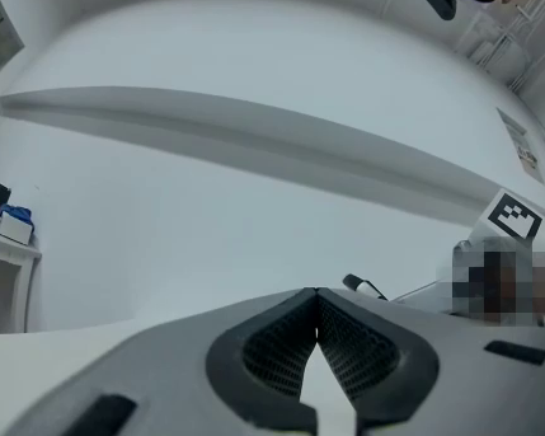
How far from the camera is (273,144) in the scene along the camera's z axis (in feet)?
2.252

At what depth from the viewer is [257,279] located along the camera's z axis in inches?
22.00

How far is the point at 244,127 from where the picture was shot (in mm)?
673

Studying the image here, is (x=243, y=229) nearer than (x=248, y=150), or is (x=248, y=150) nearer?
(x=243, y=229)

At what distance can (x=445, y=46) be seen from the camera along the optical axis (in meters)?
0.880

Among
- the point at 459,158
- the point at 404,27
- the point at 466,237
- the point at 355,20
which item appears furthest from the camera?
the point at 404,27

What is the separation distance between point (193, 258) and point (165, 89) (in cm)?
57.9

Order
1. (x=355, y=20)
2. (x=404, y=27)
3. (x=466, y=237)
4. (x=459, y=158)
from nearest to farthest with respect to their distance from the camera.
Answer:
(x=459, y=158)
(x=466, y=237)
(x=355, y=20)
(x=404, y=27)

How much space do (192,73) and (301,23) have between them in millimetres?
727

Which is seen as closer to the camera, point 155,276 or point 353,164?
point 155,276

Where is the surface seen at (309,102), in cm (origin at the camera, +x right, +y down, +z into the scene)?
(10.7, -37.1, 53.8)

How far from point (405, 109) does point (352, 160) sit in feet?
0.982

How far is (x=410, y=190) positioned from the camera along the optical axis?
62.7 centimetres

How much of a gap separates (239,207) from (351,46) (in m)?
0.956

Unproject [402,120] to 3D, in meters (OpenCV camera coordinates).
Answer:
(0.453, -0.348, 0.525)

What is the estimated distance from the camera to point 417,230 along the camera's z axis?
0.582 metres

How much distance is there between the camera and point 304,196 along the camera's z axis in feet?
2.062

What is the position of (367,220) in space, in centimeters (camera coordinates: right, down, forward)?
(32.2, 1.4, 59.9)

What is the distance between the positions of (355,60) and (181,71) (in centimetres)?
74.1

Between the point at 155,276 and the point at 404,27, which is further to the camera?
the point at 404,27

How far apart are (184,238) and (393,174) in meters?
0.782

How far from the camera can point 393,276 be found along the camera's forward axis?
543 mm

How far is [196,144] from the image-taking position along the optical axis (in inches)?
27.24
